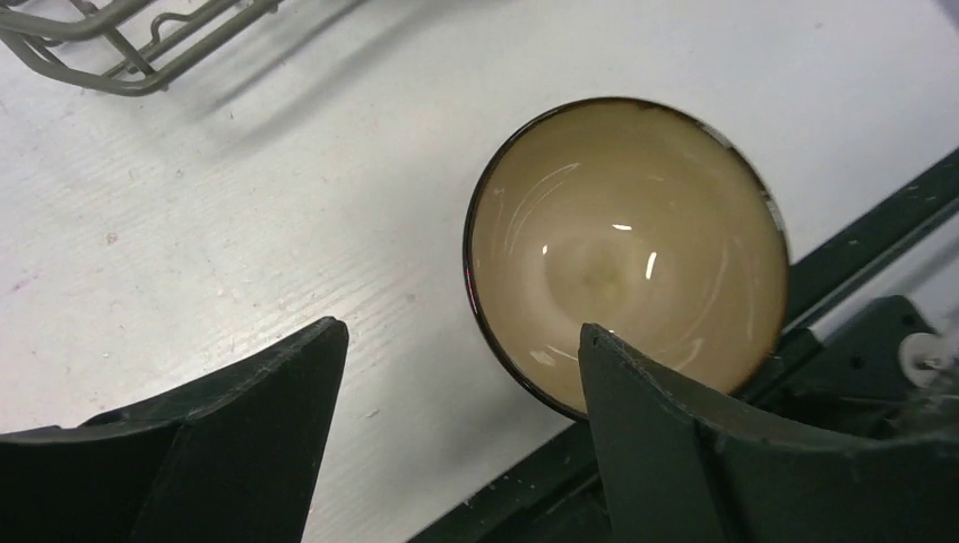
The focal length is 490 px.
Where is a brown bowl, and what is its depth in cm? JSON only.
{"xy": [628, 255], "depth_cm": 23.6}
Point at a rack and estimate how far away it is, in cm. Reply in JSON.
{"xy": [128, 52], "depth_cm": 23.8}
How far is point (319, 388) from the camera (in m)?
0.126
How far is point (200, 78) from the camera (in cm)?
24.7
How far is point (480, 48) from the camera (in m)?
0.266
